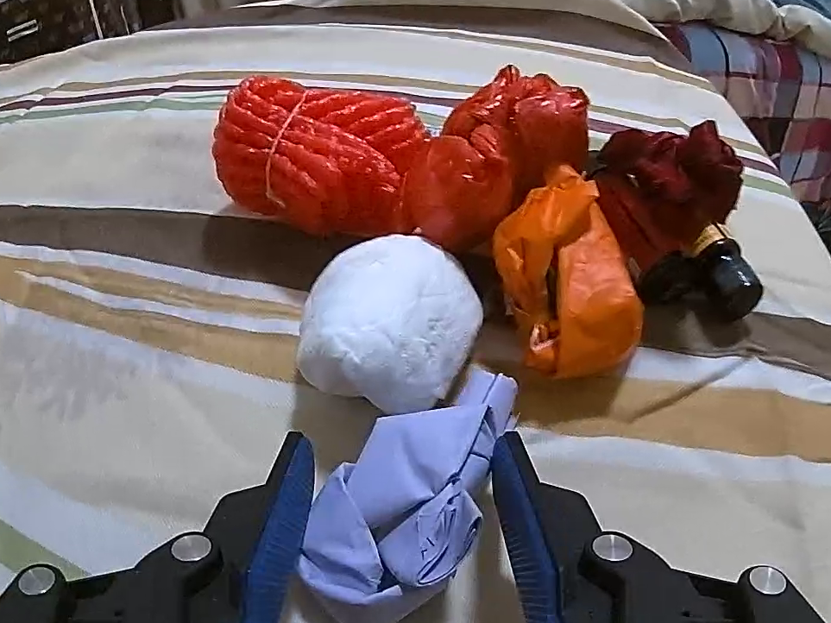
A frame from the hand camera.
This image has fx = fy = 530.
Wiping the photo from its left edge toward its right edge, which gets reached sooner, the crumpled lavender wad @ (404,519) or the dark bottle @ (717,267)?
the crumpled lavender wad
To touch the white ball and then the dark red wad @ (670,181), should the gripper travel to the right or left?
right
If the dark bottle @ (717,267) is nudged a bit to the left in the camera view, does the horizontal gap between it and the white ball shrink?
yes
If the crumpled lavender wad @ (404,519) and the dark red wad @ (670,181) swapped places, on which side of the crumpled lavender wad @ (404,519) would the dark red wad @ (670,181) then be in the image, left or right?
left
Which way, right or left, is the correct direction to pan the camera to centre the orange bag @ (563,294)?
right
